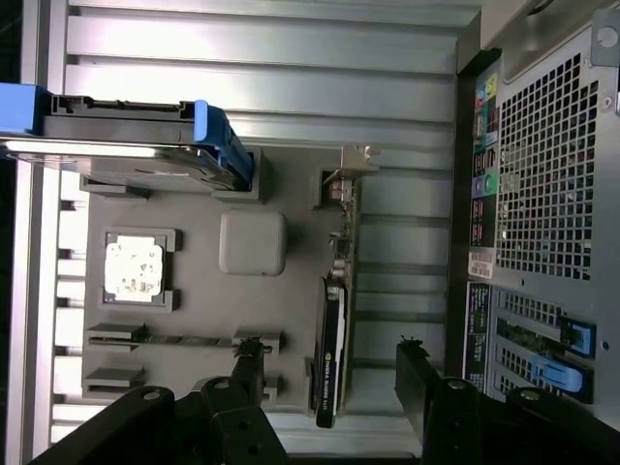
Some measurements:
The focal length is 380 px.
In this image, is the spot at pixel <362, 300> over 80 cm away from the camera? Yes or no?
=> No
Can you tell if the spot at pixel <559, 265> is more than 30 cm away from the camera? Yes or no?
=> No
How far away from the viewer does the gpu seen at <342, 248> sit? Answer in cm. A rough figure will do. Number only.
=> 24
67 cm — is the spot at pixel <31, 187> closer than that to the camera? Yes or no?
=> Yes
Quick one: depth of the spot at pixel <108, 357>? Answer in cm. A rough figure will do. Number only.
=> 30
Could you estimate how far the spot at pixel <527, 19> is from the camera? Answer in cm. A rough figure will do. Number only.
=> 25
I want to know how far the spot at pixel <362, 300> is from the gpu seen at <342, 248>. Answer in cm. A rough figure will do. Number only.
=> 9
